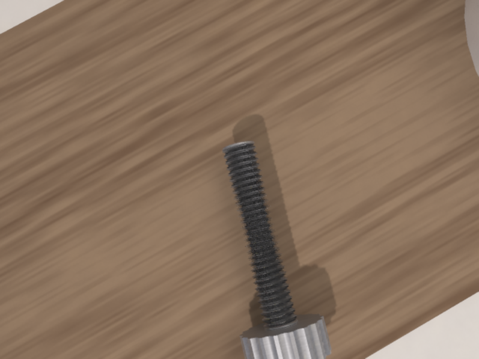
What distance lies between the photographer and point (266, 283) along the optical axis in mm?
236

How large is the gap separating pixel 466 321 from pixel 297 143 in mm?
120

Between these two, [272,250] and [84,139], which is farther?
[84,139]

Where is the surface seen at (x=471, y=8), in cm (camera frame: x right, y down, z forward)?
(11.5, -8.5, 26.6)

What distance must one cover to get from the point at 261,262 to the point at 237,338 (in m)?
0.046

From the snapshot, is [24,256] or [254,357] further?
[24,256]

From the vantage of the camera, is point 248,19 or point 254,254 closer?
point 254,254

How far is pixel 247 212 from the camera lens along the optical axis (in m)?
0.239

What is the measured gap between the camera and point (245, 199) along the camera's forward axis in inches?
9.47

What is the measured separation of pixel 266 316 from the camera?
0.237 meters

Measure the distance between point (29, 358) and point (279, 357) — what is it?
123 millimetres

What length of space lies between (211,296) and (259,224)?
1.90 inches

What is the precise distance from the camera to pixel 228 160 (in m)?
0.243

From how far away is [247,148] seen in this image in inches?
9.58

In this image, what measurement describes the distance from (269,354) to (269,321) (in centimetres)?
1.8

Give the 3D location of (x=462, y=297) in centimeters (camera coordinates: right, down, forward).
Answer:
(10.9, 5.7, 26.0)

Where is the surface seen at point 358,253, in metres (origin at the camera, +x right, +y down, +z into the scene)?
(0.058, 0.036, 0.262)

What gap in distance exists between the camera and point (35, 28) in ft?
0.895

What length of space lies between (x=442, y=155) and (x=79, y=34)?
7.59 inches

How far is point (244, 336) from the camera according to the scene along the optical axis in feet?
0.774

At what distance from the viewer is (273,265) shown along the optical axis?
0.779 feet
